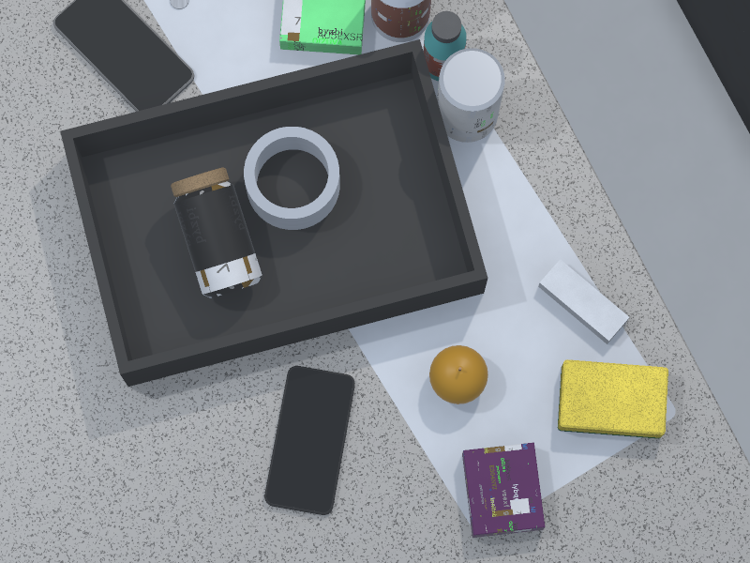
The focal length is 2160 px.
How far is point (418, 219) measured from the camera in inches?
88.74

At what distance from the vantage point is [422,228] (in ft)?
7.39

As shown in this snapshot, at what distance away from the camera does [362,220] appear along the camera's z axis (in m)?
2.25

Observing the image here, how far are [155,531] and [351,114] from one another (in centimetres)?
48.2

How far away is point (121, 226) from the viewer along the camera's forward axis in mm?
2251

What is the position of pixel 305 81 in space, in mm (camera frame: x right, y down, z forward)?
(-72, -206, 2218)

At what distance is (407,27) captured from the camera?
225.3cm

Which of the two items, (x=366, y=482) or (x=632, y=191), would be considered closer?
(x=366, y=482)

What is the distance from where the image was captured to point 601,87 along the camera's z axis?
2.98m

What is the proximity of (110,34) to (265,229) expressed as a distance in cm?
27.0

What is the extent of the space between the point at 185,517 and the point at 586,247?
0.50 metres

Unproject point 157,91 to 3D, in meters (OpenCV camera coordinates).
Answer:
(-0.230, -0.200, 2.277)

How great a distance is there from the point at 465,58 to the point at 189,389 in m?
0.44

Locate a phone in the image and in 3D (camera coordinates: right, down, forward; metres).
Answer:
[125,52], at (-0.265, -0.243, 2.286)

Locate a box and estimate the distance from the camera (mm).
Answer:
[502,490], 2168 mm

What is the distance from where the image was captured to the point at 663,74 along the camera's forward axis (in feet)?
9.78

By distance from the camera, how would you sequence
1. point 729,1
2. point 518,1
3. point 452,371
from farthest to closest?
1. point 518,1
2. point 729,1
3. point 452,371

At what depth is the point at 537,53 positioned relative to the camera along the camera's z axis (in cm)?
298.6

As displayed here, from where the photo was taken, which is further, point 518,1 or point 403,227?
point 518,1
